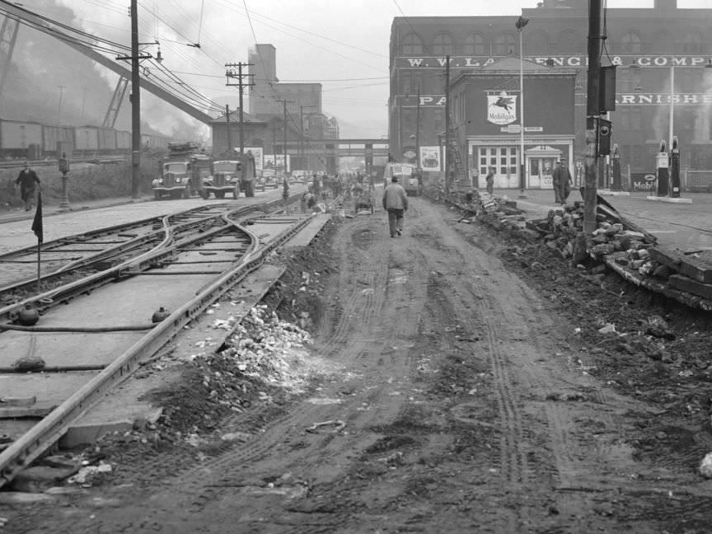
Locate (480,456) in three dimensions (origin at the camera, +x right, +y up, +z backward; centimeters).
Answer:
(75, -115, -516)

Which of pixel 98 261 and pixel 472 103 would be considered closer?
pixel 98 261

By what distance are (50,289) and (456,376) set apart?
22.4 ft

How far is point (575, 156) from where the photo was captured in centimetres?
7139

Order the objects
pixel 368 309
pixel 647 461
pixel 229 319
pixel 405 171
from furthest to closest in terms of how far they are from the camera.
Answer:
pixel 405 171 → pixel 368 309 → pixel 229 319 → pixel 647 461

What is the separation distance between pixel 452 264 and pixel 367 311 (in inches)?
173

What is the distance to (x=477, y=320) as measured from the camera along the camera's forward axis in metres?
10.2

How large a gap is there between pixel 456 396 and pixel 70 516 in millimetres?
3406

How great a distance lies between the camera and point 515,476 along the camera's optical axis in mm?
4781

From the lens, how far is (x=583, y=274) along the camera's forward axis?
13371 mm

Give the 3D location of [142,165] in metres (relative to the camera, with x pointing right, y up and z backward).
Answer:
(-14.29, 6.80, -57.52)

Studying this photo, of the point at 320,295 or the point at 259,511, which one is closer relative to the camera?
the point at 259,511

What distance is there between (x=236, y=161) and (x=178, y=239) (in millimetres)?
33754

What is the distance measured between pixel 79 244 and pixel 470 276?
9.37 metres

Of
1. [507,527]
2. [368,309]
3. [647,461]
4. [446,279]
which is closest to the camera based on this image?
[507,527]

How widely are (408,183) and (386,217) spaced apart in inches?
1097

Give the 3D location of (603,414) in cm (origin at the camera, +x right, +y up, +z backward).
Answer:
(184, -109, -630)

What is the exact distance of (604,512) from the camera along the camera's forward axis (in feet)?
13.9

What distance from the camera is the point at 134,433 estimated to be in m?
5.34

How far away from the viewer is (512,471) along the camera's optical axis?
16.0ft

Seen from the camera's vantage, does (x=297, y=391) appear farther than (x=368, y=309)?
No

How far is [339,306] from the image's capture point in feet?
37.5

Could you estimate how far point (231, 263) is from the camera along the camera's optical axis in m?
14.4
